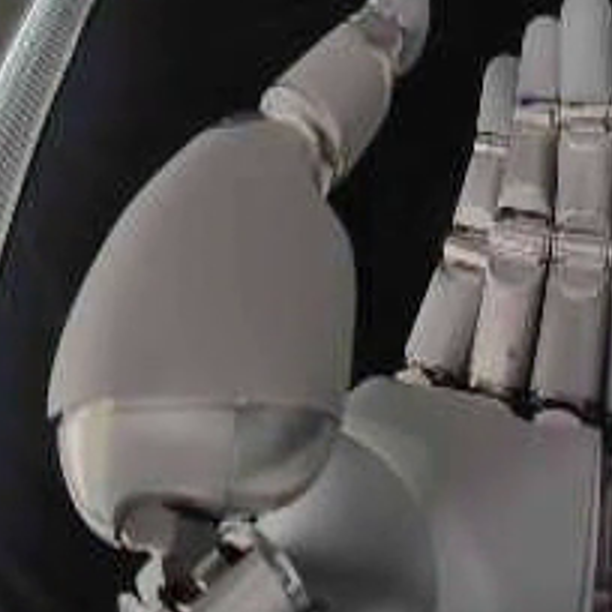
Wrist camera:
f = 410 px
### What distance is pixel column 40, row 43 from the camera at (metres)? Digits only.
1.59

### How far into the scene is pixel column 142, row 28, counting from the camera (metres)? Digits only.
1.42

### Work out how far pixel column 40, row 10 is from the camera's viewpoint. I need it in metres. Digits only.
1.52

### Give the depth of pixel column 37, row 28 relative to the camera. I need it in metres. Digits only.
1.54

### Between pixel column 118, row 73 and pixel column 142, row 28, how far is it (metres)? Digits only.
0.17

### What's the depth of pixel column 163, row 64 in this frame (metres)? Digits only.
1.28

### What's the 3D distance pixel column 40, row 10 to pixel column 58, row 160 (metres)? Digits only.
0.60

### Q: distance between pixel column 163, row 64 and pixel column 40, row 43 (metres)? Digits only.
0.89

